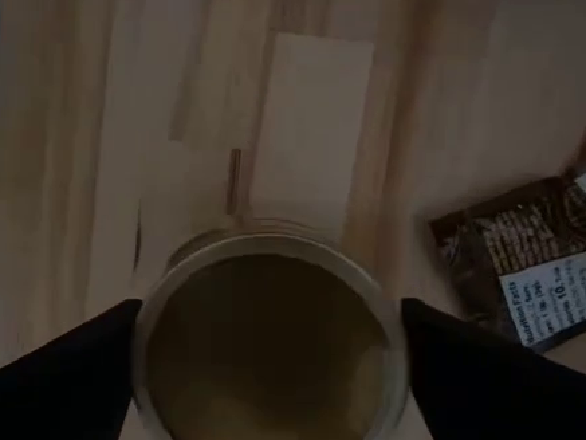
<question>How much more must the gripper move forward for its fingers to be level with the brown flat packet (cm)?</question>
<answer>6.5</answer>
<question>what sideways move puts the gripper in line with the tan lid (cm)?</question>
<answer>left: 0.4</answer>
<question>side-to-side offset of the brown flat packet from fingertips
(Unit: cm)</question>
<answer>right: 11.9</answer>
